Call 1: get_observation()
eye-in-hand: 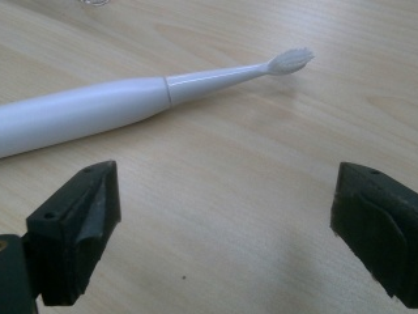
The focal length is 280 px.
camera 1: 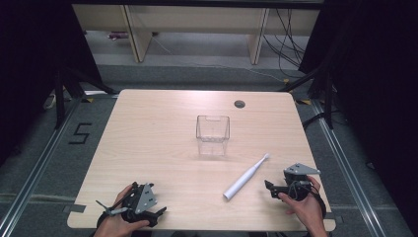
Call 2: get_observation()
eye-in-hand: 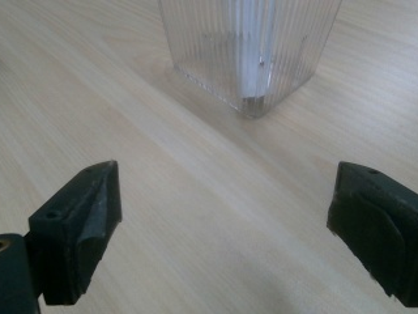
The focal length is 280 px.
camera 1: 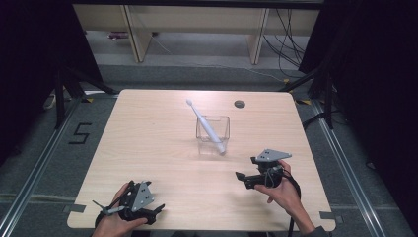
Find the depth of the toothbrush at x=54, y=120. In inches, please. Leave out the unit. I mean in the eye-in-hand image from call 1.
5.5
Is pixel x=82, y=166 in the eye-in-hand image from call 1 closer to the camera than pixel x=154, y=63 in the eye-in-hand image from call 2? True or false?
true
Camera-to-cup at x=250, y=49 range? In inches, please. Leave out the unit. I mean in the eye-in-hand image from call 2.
6.6
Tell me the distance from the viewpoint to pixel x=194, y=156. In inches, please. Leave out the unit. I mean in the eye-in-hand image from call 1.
5.8
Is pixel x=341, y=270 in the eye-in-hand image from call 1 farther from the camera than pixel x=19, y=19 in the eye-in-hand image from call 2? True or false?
false
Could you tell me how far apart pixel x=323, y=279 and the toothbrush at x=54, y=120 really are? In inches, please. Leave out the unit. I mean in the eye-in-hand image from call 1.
5.7
